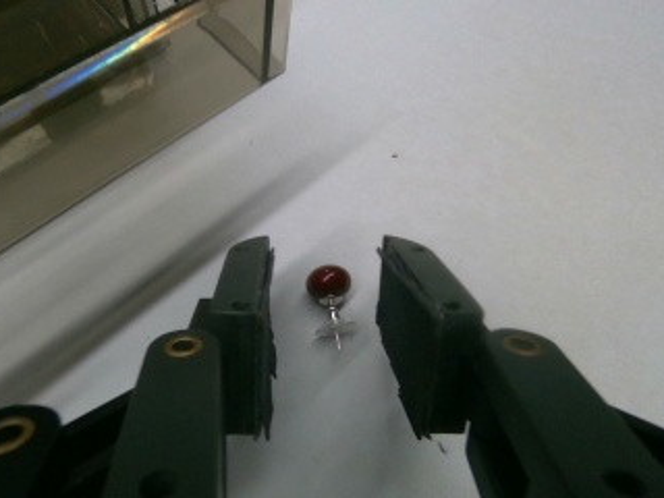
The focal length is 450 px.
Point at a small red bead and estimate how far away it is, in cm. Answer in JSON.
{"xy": [330, 277], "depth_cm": 11.1}
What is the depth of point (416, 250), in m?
0.09
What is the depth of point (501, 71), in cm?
15.8
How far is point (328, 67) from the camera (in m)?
0.15
